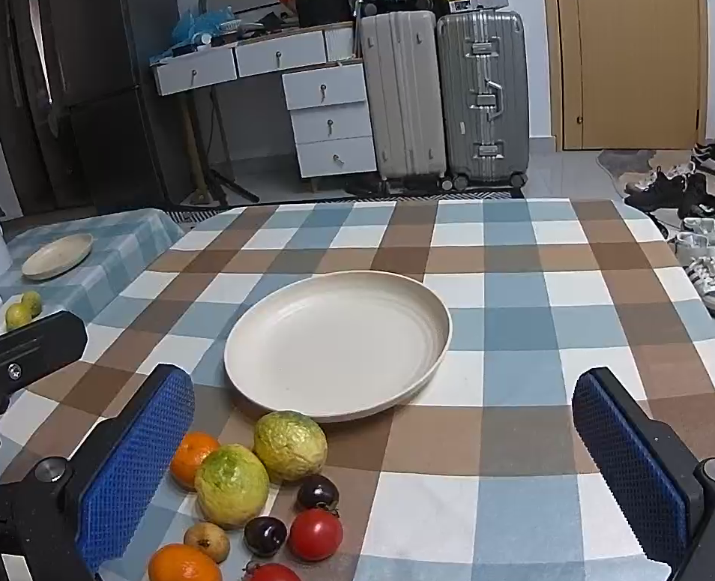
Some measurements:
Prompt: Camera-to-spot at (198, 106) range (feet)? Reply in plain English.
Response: Its depth is about 7.6 ft.

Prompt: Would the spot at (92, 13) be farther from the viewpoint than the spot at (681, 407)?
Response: Yes.

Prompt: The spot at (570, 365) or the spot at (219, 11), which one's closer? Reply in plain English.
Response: The spot at (570, 365) is closest.

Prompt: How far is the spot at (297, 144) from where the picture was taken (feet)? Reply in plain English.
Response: Its depth is about 6.5 ft.

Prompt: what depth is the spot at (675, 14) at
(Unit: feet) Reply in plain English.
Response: 5.5 ft from the camera.

